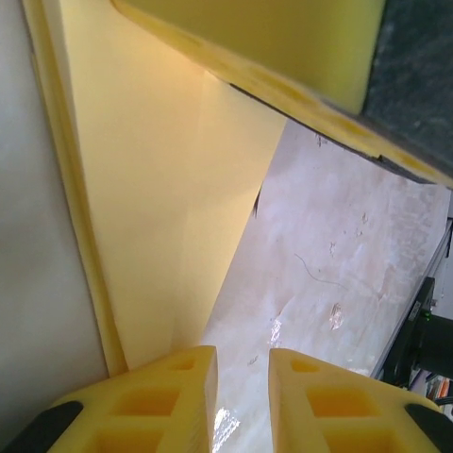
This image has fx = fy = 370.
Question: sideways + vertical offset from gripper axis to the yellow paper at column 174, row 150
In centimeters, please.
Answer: To center the yellow paper at column 174, row 150 on the tool axis, the gripper moves 1.5 centimeters to the left and 5.2 centimeters up.

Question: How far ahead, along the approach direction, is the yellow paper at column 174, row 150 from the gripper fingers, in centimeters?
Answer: Moving straight along its axis, the tool tip reaches the level of the yellow paper at column 174, row 150 after 1.0 centimeters.

